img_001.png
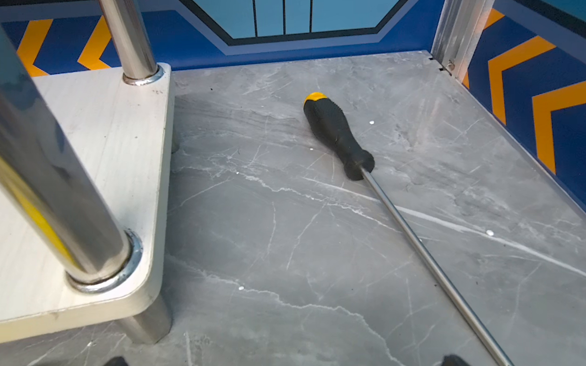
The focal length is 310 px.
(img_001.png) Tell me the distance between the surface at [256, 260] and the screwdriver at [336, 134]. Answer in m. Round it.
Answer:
0.12
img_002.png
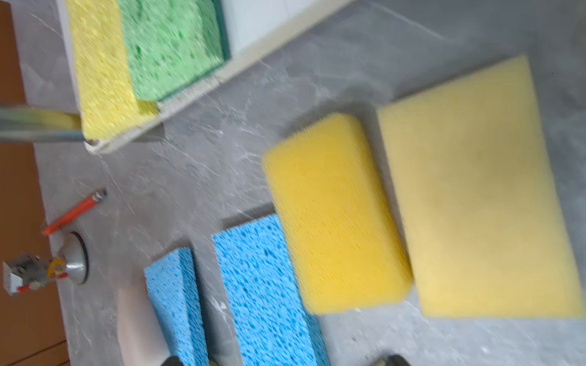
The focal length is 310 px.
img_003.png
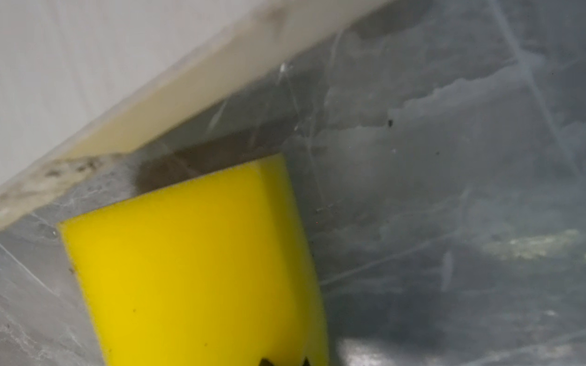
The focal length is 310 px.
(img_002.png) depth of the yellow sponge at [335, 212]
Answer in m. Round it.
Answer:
0.20
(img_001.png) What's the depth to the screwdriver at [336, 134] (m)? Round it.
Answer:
0.27
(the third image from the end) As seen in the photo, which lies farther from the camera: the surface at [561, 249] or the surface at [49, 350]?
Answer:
surface at [561, 249]
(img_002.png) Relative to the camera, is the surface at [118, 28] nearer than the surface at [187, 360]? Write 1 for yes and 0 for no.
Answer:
1
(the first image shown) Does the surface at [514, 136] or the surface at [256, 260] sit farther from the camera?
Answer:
surface at [514, 136]
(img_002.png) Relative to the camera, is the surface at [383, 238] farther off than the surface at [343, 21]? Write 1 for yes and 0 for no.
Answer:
0
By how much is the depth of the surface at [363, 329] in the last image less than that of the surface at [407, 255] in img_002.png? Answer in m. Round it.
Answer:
0.08
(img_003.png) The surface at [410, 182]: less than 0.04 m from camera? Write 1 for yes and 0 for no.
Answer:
0
